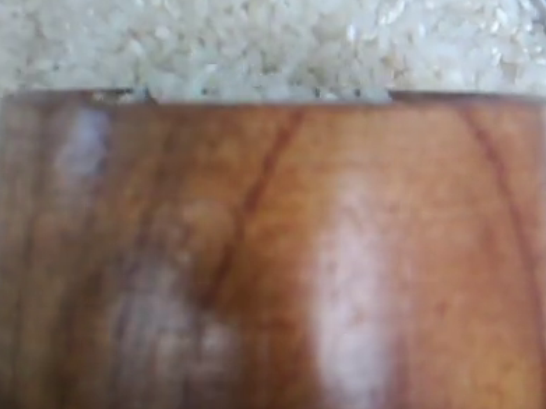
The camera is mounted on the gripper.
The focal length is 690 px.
closer one? the cup located at [274, 310] / pixel [55, 9]
(a) pixel [55, 9]
(b) the cup located at [274, 310]
(b)

33 millimeters: is pixel [404, 408] farther than that from the camera?
(a) Yes
(b) No
(a)

I need to know if pixel [471, 204] is closer than 30 millimeters to the camera.
(a) No
(b) Yes
(a)

camera to pixel [239, 338] distance pls
(a) 142 millimeters
(b) 66 millimeters
(c) 309 millimeters
(d) 672 millimeters
(b)

What depth would a depth sensor at the camera report for pixel [429, 228]?
(a) 70 millimeters
(b) 36 millimeters
(a)

